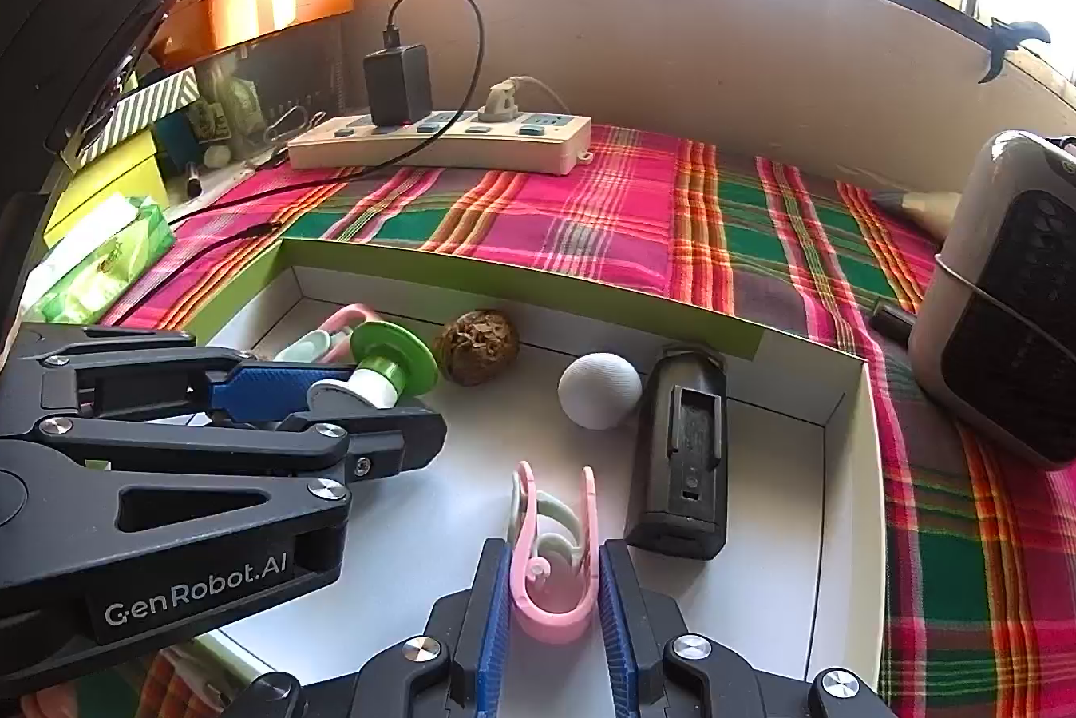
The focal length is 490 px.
Moving straight from the camera at a steady speed, which of the black block seen at (682,455) or the power strip would be reached later?
A: the black block
B: the power strip
B
Someone behind the camera is looking at the power strip. Which way should they turn their head to see the black block seen at (682,455), left or right?
A: left
B: right
B
Compared with the black block seen at (682,455), which side edge of the frame is the power strip closer to, left or right?
A: right
B: left
B
If you set aside whichever of the power strip and the egg seen at (599,389) is farther from the camera, is the egg seen at (599,389) what remains?
A: no
B: yes
B
